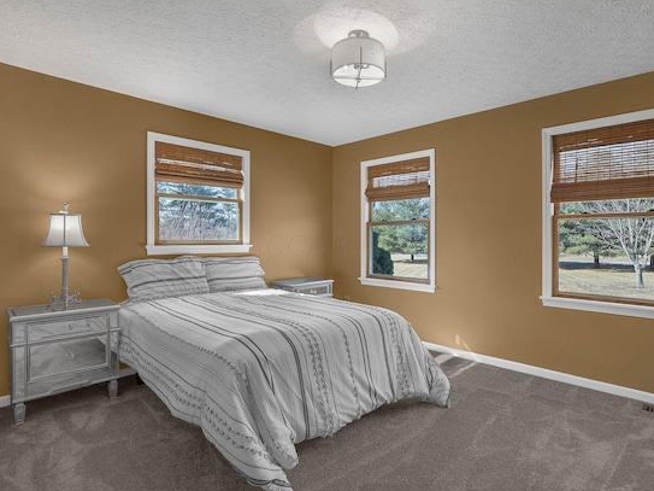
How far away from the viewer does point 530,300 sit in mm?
3550

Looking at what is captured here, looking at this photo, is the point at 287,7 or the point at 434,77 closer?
the point at 287,7

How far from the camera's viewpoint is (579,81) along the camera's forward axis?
122 inches

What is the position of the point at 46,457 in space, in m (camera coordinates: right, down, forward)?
(-1.58, 1.20, 2.27)

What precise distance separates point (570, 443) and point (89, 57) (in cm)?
412

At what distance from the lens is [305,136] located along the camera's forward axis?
4.95 meters

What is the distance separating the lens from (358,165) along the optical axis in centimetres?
511

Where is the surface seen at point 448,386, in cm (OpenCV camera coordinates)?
(91, 106, 289)

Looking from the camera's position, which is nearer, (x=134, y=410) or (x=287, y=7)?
(x=287, y=7)

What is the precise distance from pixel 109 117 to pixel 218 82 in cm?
105

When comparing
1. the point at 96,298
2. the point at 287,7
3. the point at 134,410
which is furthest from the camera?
the point at 96,298

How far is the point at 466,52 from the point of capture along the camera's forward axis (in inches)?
105

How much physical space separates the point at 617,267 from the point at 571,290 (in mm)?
402

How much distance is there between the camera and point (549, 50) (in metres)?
2.61

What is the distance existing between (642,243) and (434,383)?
6.70 ft

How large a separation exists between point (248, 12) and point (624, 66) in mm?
2736

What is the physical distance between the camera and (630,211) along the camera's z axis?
3077 millimetres

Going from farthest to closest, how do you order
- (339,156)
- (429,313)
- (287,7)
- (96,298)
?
(339,156), (429,313), (96,298), (287,7)

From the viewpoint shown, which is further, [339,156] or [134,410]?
[339,156]

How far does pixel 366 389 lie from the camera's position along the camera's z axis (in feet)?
8.32

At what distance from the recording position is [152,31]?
97.8 inches

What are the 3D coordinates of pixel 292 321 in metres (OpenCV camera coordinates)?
(-0.23, 0.50, 2.55)

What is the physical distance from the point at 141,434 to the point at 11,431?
2.83 feet
